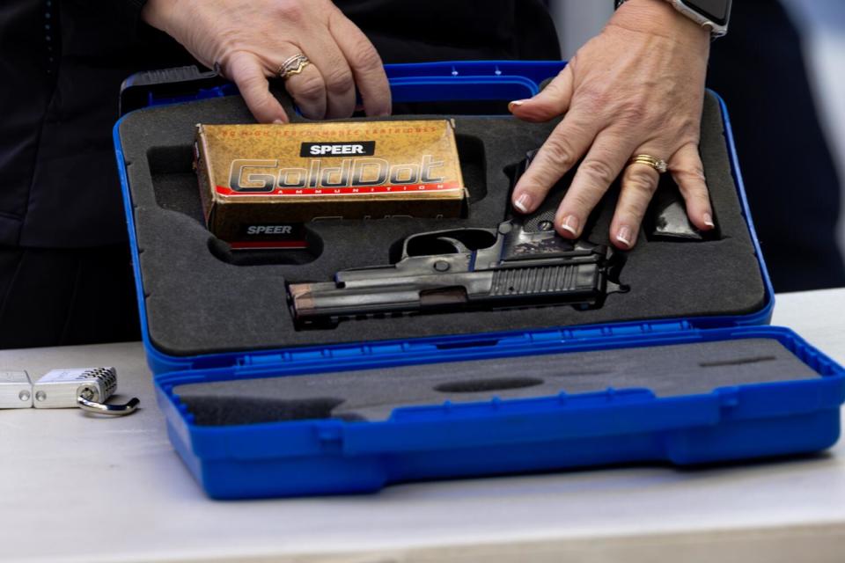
the ammunition box located at (324, 175) maximum length	0.14 m
depth at the ammunition box located at (324, 175)	0.96 m
